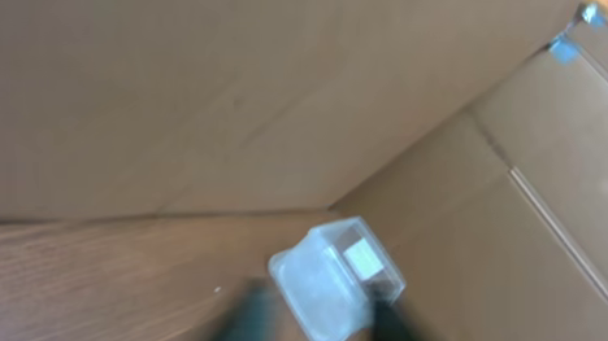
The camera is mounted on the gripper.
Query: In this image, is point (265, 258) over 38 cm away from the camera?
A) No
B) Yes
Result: B
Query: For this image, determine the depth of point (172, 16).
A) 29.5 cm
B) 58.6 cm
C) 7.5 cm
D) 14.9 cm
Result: A
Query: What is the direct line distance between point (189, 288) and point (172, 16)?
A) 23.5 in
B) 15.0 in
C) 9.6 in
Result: B
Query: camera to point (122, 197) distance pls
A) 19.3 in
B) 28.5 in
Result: A
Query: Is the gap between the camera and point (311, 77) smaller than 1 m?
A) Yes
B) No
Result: A
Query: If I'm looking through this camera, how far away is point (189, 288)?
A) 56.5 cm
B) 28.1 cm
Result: A
